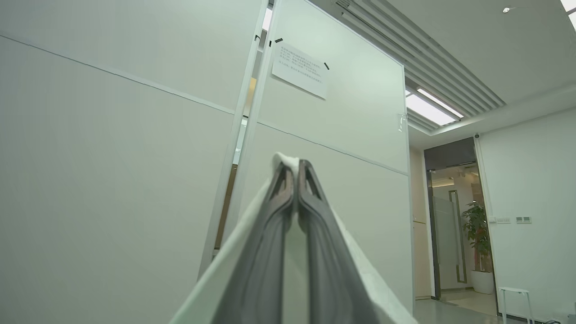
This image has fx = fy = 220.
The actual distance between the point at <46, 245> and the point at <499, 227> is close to 408 cm.
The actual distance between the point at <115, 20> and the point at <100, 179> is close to 52 cm.
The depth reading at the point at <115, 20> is 69 cm.
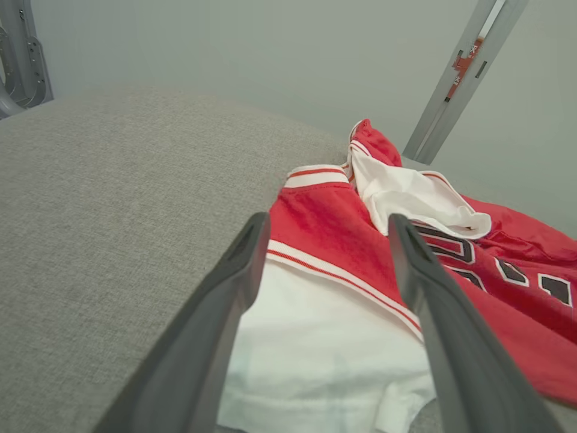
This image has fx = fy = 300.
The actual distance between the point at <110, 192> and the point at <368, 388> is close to 22 cm.
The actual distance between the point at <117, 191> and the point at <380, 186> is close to 21 cm.
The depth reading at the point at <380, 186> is 26 cm.
